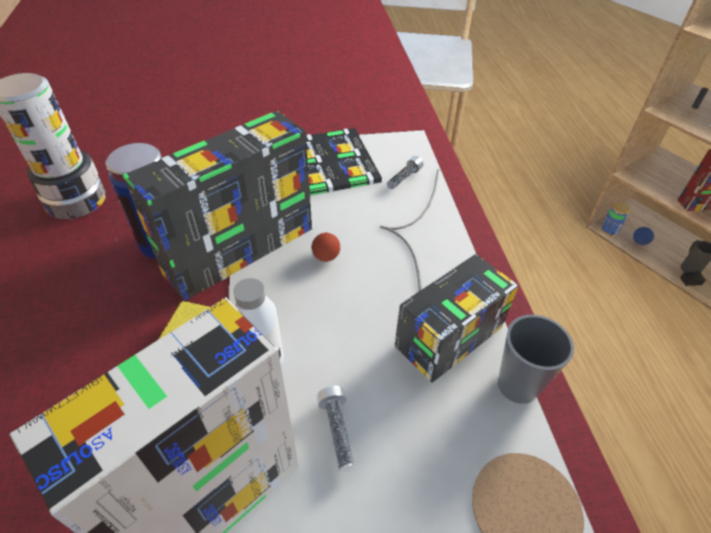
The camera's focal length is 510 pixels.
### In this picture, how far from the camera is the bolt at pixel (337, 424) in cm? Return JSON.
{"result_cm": 51.3}

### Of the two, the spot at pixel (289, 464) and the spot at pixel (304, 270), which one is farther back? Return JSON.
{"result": "spot at pixel (304, 270)"}

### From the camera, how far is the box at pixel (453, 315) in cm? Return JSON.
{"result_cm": 53.3}

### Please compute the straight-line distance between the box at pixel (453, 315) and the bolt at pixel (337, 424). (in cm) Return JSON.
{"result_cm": 16.4}

